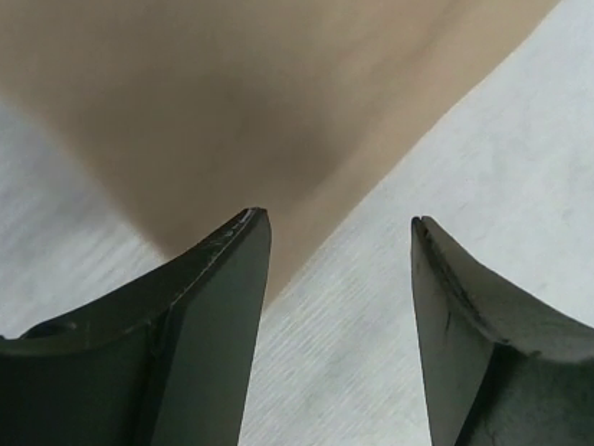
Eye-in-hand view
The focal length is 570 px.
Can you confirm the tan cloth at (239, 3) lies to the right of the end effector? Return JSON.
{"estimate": false}

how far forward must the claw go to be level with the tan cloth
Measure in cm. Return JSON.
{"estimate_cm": 6.2}

